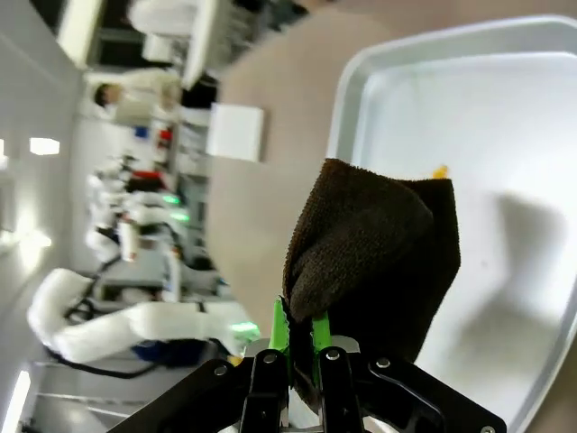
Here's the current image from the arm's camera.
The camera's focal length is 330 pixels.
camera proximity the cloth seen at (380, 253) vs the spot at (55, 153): The cloth seen at (380, 253)
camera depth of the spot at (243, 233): 74.2 cm
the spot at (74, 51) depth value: 438.1 cm
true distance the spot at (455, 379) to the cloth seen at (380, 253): 19.1 cm
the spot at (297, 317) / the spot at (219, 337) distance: 92.0 cm
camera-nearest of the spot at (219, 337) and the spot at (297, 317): The spot at (297, 317)
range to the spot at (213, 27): 158.2 cm
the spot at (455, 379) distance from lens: 23.2 cm
